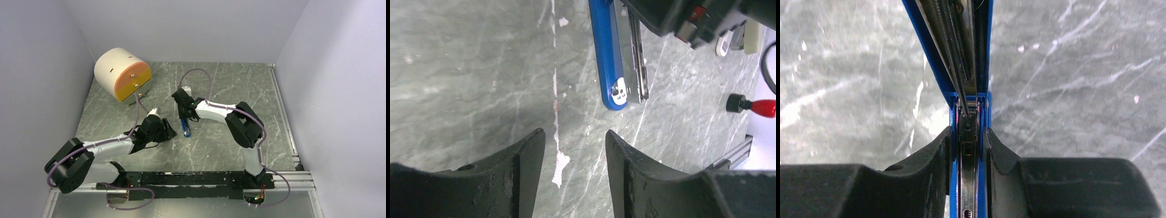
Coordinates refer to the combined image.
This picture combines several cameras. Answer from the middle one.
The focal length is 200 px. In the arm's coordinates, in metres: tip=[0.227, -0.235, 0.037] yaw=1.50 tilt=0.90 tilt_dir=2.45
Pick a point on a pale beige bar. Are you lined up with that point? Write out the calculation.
Pale beige bar: pixel (753, 36)
Where the gripper would land if lowered vertically: (553, 123)
Offset right in the image: about 0.308 m
Offset up in the image: about 0.102 m
Image right, in the arm's axes = (cos(yaw), sin(yaw)) = (cos(1.50), sin(1.50)) = (0.071, 0.997)
Image up, in the arm's axes = (-sin(yaw), cos(yaw)) = (-0.997, 0.071)
Move = offset right * image right + offset up * image up = 0.308 * (0.071, 0.997) + 0.102 * (-0.997, 0.071) = (-0.080, 0.314) m
Goal = tip + move = (0.227, -0.235) + (-0.080, 0.314) = (0.147, 0.079) m
Distance to move = sqrt((-0.080)^2 + 0.314^2) = 0.324 m
Lined up (within 0.02 m)? 0.324 >= 0.02, so no
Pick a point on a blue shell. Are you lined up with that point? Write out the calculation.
Blue shell: pixel (607, 54)
Where the gripper would land if lowered vertically: (553, 123)
Offset right in the image: about 0.050 m
Offset up in the image: about 0.062 m
Image right, in the arm's axes = (cos(yaw), sin(yaw)) = (cos(1.50), sin(1.50)) = (0.071, 0.997)
Image up, in the arm's axes = (-sin(yaw), cos(yaw)) = (-0.997, 0.071)
Move = offset right * image right + offset up * image up = 0.050 * (0.071, 0.997) + 0.062 * (-0.997, 0.071) = (-0.058, 0.054) m
Goal = tip + move = (0.227, -0.235) + (-0.058, 0.054) = (0.169, -0.181) m
Distance to move = sqrt((-0.058)^2 + 0.054^2) = 0.079 m
Lined up (within 0.02 m)? 0.079 >= 0.02, so no
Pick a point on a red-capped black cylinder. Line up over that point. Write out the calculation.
Red-capped black cylinder: pixel (753, 106)
Where the gripper would land if lowered vertically: (553, 123)
Offset right in the image: about 0.419 m
Offset up in the image: about -0.015 m (as if seen from straight overhead; perspective puts the point's pixel above the landing spot)
Image right, in the arm's axes = (cos(yaw), sin(yaw)) = (cos(1.50), sin(1.50)) = (0.071, 0.997)
Image up, in the arm's axes = (-sin(yaw), cos(yaw)) = (-0.997, 0.071)
Move = offset right * image right + offset up * image up = 0.419 * (0.071, 0.997) + (-0.015) * (-0.997, 0.071) = (0.045, 0.417) m
Goal = tip + move = (0.227, -0.235) + (0.045, 0.417) = (0.272, 0.182) m
Distance to move = sqrt(0.045^2 + 0.417^2) = 0.419 m
Already lined up (within 0.02 m)? 0.419 >= 0.02, so no
